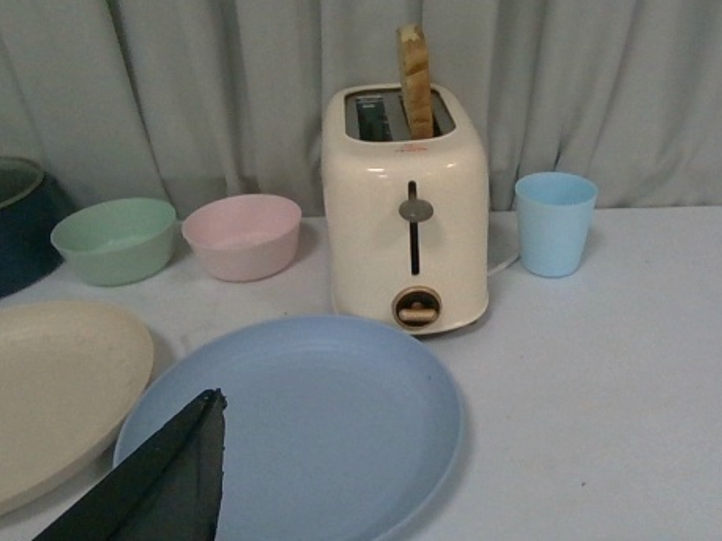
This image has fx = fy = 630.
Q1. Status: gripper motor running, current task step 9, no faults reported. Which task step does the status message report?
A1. Step 9

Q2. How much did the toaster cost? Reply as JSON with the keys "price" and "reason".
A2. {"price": null, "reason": "The photo doesn't show what the toaster cost, so I can't tell."}

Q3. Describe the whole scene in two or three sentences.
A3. A cream toaster with a slice of bread sticking out of it stands on a white table in front of a pale grey curtain. Green and pink bowls and a dark pot are to its left, and a light blue cup is to its right. A blue plate and a beige plate lie nearer the camera, with a dark gripper finger reaching in at the bottom.

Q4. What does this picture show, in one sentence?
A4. It shows a white tabletop set with a toaster, plates, bowls and a cup, with part of a dark gripper in the foreground.

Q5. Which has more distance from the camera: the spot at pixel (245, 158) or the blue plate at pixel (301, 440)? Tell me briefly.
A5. The spot at pixel (245, 158), I'd say.

